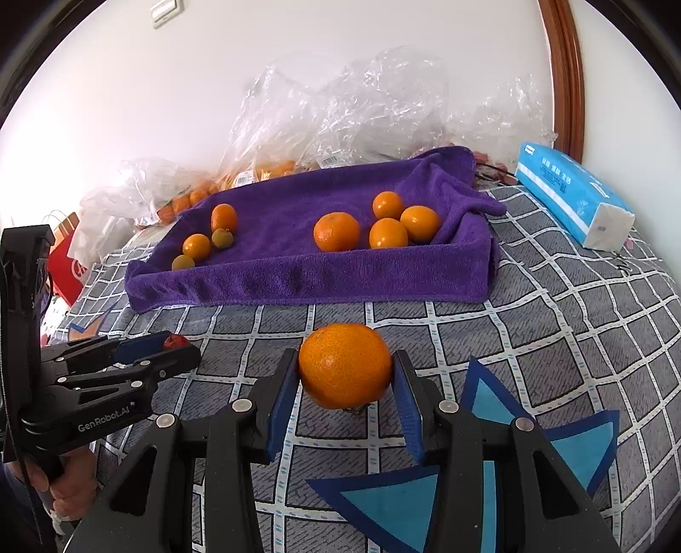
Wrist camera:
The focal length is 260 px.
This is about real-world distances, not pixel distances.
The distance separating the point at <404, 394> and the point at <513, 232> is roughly 8.5 inches.
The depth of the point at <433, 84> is 9.2 inches.
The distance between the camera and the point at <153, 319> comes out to 8.2 inches.
